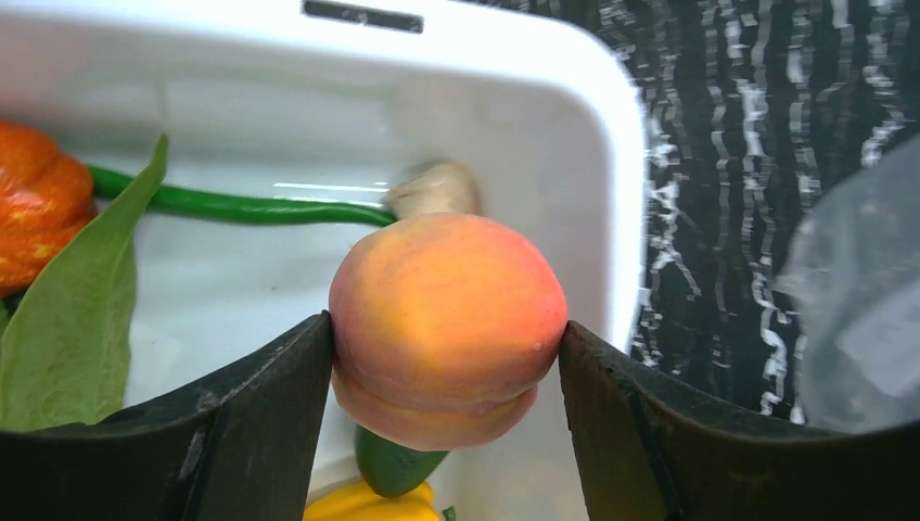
**From this photo, how wide is the orange-pink round fruit? No need to be exact.**
About 6 centimetres

**Which one is more in the foreground, the orange-pink round fruit or the white tub?**
The orange-pink round fruit

**distance camera the green chili at (247, 211)
No need to be exact.**
About 26 centimetres

